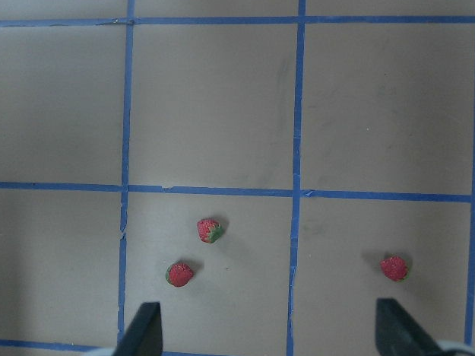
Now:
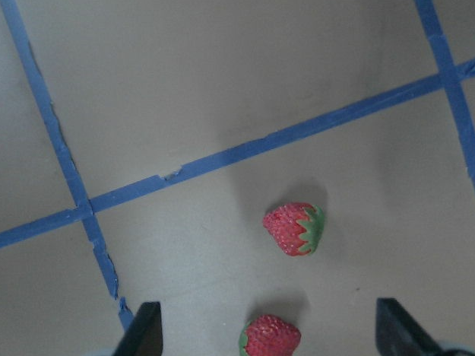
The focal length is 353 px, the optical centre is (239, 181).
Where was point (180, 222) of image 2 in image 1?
[163, 210]
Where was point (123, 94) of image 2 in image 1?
[160, 147]
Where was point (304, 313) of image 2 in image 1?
[200, 270]
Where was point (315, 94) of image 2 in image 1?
[239, 179]
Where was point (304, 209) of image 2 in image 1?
[213, 223]
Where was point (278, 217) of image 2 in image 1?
[202, 223]
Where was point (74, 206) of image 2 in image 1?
[120, 185]
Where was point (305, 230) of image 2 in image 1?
[209, 232]
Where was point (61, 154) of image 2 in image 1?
[124, 161]
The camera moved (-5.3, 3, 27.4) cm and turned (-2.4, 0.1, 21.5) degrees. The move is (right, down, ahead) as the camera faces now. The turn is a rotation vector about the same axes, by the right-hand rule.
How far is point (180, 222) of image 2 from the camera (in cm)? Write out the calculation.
In image 1: (163, 210)
Lens distortion: small
Corrected for the turn = (163, 210) rotated by (2.4, -0.1, -21.5) degrees = (176, 221)
Disparity in x = 176 - 180 = -4 px, too small to triangulate
Depth ~ 23.0 cm
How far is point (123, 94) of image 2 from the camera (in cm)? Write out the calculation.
In image 1: (160, 147)
Lens distortion: small
Corrected for the turn = (160, 147) rotated by (2.4, -0.1, -21.5) degrees = (149, 164)
Disparity in y = 164 - 94 = 70 px
Pixels from centre = 164 - 181 = -17 px
Depth = (focal length * move down - pixels from centre * move ahead) / disparity = (353 * 3 - (-17) * 27.4) / 70 = (1059 - (-465.8)) / 70 = 1524.8 / 70 = 21.8 cm
